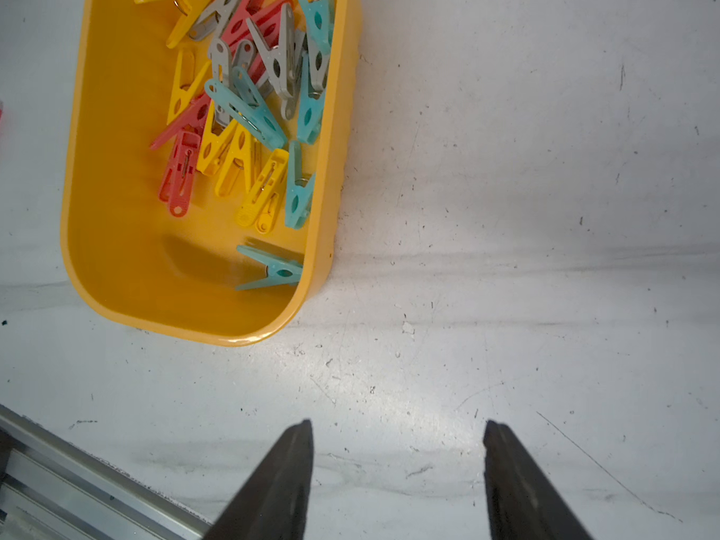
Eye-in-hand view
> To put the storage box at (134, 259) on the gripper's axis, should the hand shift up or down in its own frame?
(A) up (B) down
B
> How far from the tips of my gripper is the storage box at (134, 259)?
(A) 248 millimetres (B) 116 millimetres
A
